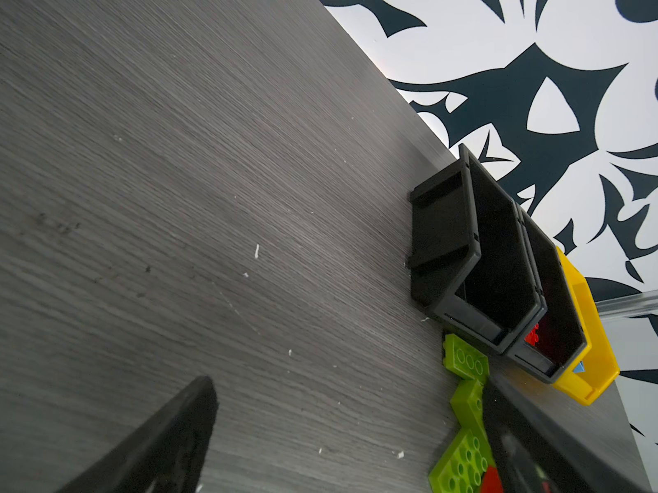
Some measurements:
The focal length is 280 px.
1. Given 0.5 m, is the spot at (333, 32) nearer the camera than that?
Yes.
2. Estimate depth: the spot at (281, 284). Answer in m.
0.202 m.
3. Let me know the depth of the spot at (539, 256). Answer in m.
0.404 m.
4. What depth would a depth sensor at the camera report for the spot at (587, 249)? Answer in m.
0.620 m.
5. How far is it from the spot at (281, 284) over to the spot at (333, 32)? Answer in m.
0.366 m.
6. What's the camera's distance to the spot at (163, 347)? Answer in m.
0.150 m.
